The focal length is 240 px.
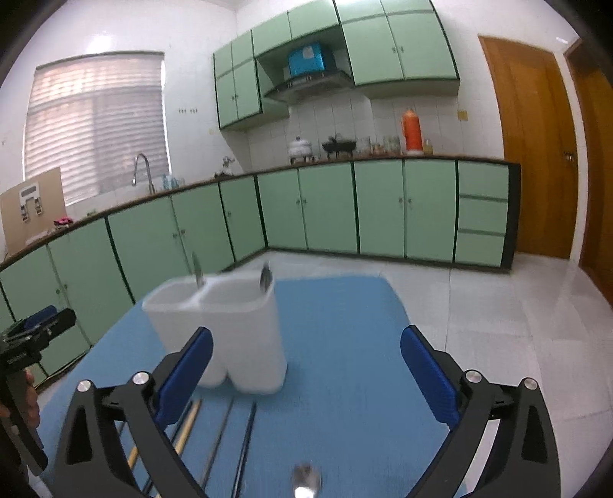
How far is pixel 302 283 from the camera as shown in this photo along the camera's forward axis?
19.48 inches

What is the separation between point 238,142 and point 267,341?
284.4cm

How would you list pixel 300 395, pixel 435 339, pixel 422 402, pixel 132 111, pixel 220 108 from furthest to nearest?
pixel 220 108, pixel 132 111, pixel 435 339, pixel 300 395, pixel 422 402

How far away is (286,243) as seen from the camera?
2211 millimetres

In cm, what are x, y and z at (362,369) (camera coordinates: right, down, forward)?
(6.8, 13.2, 26.1)

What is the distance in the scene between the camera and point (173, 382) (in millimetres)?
65

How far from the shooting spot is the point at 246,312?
0.641 ft

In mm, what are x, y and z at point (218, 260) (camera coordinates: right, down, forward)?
(-722, -2, 1829)

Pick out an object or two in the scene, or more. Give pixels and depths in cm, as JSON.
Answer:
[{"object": "blue-covered table", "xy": [345, 344], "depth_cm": 30.7}, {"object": "white two-compartment plastic utensil holder", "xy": [230, 330], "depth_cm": 20.4}, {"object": "metal spoon", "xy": [265, 276], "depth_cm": 24.6}]

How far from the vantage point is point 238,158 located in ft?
8.319

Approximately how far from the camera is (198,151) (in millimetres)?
2066

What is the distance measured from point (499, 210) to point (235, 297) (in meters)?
1.654

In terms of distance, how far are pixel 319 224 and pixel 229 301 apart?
173.2 cm

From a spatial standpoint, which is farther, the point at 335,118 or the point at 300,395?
the point at 335,118

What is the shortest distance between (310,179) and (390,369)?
1750 mm

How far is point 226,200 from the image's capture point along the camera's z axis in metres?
1.844

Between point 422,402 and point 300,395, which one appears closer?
point 422,402

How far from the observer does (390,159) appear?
1428 mm
